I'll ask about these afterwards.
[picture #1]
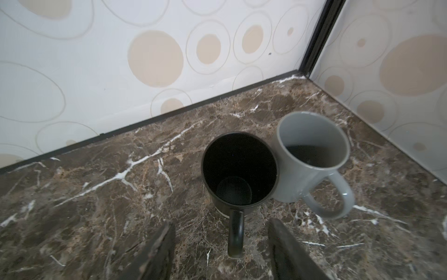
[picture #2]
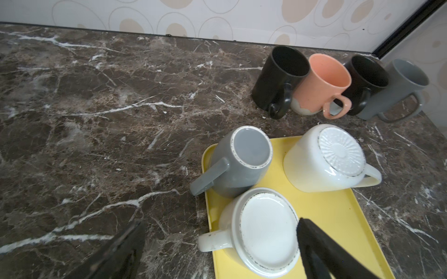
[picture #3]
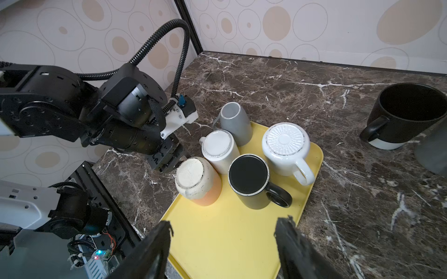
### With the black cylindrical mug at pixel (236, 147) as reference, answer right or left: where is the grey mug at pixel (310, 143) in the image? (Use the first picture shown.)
right

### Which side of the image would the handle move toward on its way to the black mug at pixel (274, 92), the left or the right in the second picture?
right

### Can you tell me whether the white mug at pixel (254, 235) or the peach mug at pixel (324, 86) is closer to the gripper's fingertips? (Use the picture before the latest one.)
white mug

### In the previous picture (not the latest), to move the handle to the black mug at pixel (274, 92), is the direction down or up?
up

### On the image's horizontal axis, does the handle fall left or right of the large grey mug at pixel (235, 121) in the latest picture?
right

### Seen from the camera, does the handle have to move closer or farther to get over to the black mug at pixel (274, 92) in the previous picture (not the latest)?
farther

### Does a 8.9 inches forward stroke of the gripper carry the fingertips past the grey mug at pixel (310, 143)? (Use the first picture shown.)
yep

